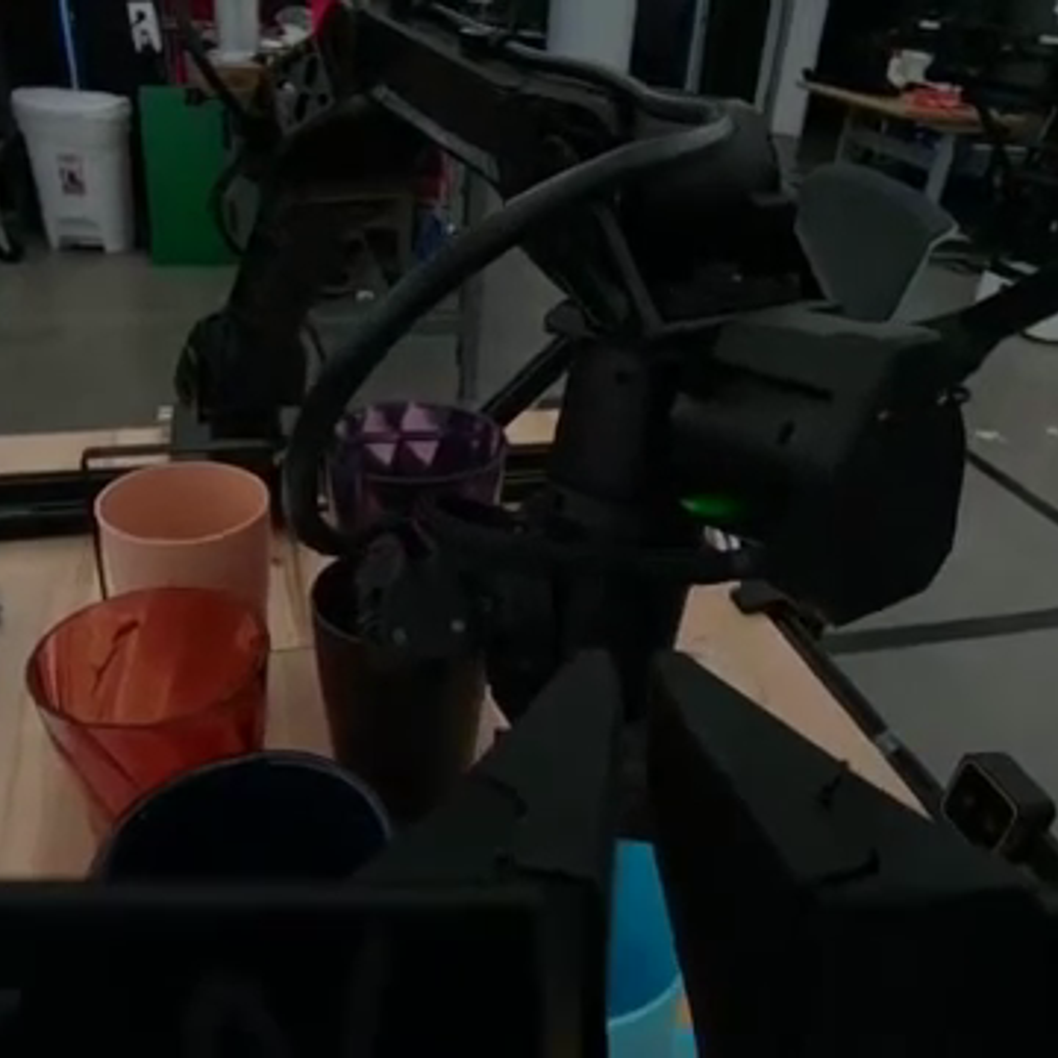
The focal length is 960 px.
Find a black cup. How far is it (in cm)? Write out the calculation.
Pixel: (268, 818)
Opposite edges: (124, 817), (386, 817)
Size in the image = 386 - 124 = 262 px
Real size ≈ 9.1 cm
Distance from the camera = focal length * real size / size in the image = 960 * 9.1 / 262 = 33.3 cm
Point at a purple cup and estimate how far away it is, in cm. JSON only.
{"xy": [418, 451], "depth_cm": 49.0}
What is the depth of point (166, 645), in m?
0.417
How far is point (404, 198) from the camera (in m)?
0.501
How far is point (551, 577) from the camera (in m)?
0.314
